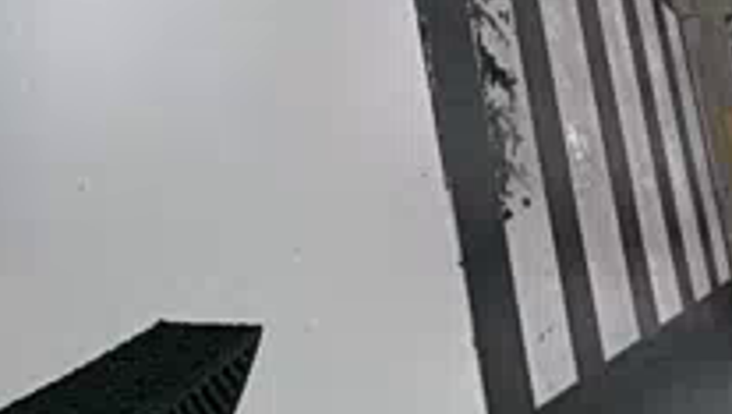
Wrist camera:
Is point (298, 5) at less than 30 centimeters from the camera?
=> No.
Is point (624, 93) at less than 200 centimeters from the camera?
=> No.
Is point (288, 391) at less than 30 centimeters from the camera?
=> No.
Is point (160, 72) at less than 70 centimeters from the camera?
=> Yes.
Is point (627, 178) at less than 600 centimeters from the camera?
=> Yes.
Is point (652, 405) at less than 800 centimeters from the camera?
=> Yes.
